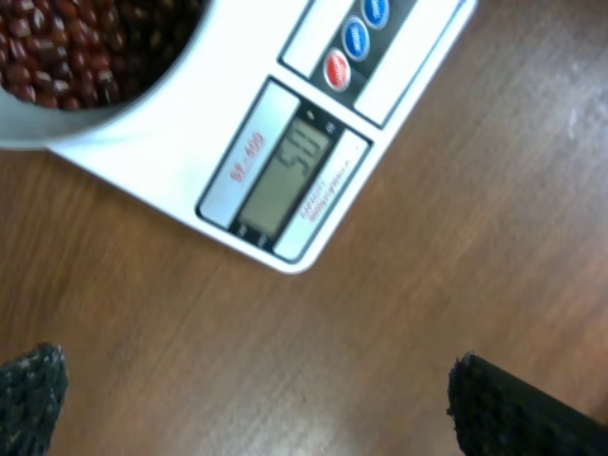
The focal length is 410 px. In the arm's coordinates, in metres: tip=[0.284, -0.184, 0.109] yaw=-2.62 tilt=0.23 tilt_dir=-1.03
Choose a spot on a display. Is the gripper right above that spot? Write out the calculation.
Display: pixel (303, 150)
Where the gripper would land: (264, 252)
Offset right in the picture ≈ 0.016 m
Offset up in the picture ≈ 0.047 m
Picture right, in the arm's axes = (cos(yaw), sin(yaw)) = (cos(-2.62), sin(-2.62)) = (-0.867, -0.498)
Picture up, in the arm's axes = (-sin(yaw), cos(yaw)) = (0.498, -0.867)
Move = offset right × picture right + offset up × picture up = 0.016 × (-0.867, -0.498) + 0.047 × (0.498, -0.867) = (0.010, -0.049) m
Goal = tip + move = (0.284, -0.184) + (0.010, -0.049) = (0.294, -0.233) m
Distance to move = √(0.010² + (-0.049)²) = 0.050 m
Lined up (within 0.02 m)? 0.050 ≥ 0.02, so no
